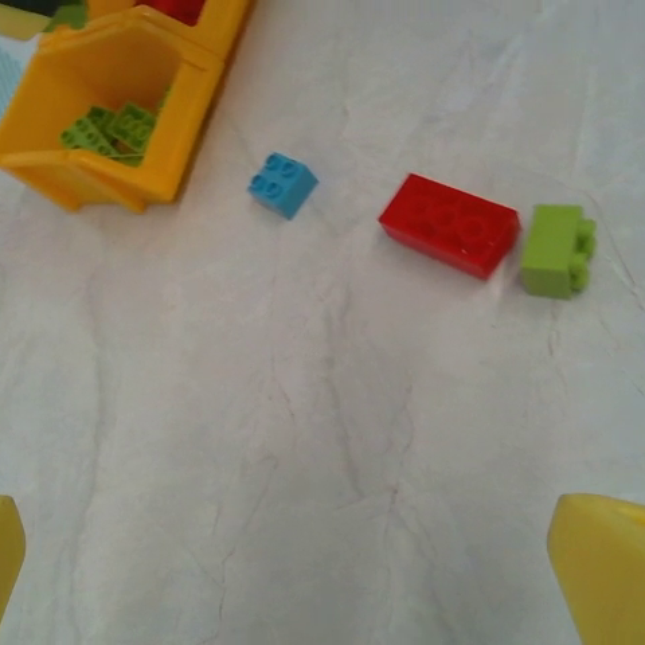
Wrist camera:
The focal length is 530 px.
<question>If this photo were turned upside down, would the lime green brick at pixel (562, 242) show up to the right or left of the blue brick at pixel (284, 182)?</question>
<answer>left</answer>
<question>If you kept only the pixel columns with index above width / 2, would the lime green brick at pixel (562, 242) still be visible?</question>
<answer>yes</answer>
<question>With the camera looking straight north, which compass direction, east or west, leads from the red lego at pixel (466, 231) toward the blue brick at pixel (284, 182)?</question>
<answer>west</answer>
